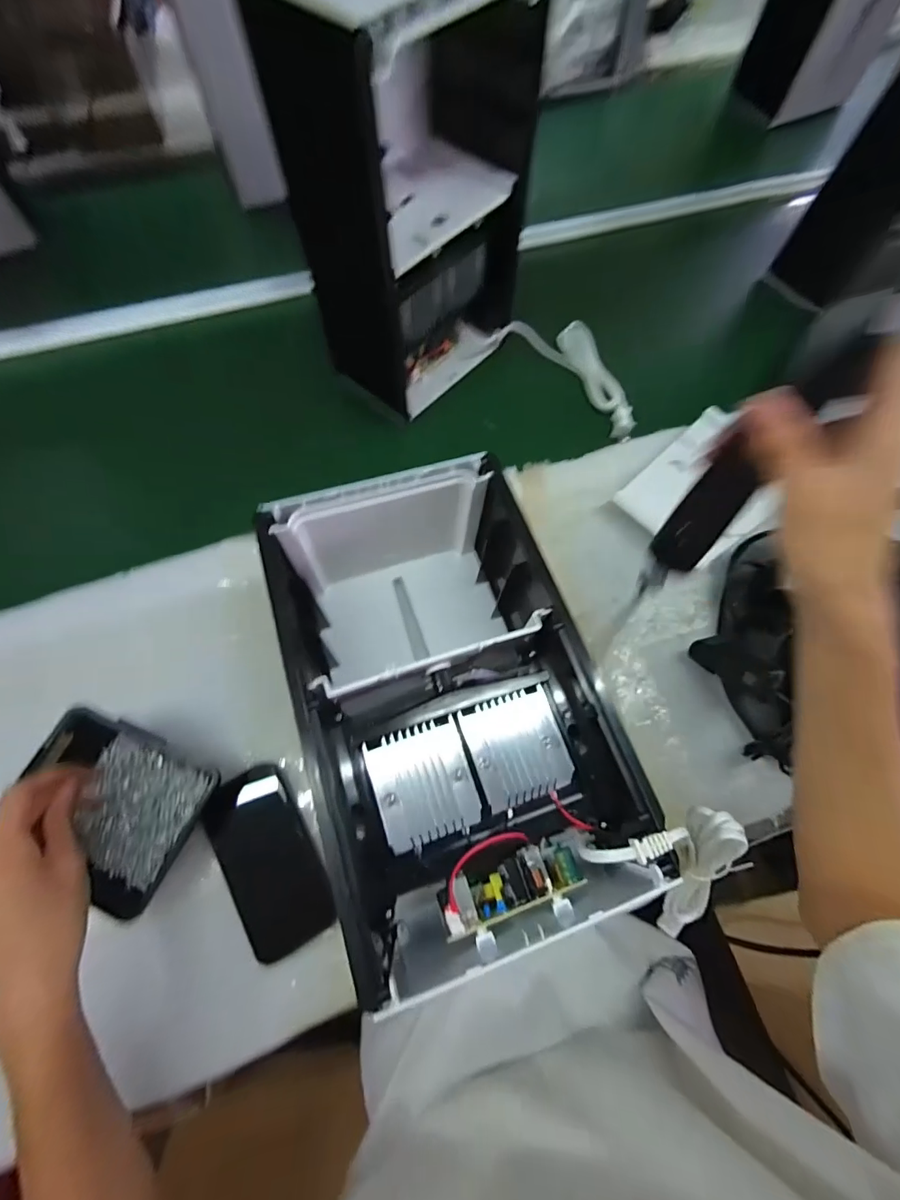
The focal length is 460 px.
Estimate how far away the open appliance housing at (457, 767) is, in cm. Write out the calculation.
Edges: (405, 471), (520, 952)
True span ~ 42.2 cm
Span in pixels = sqrt((520 - 405)**2 + (952 - 471)**2) = 495 px
Distance = focal length * true span / span in pixels = 460 * 42.2 / 495 = 39.2 cm
